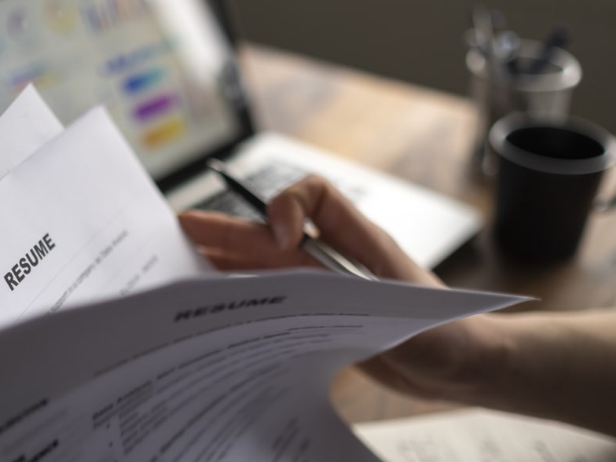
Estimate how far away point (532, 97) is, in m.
0.795
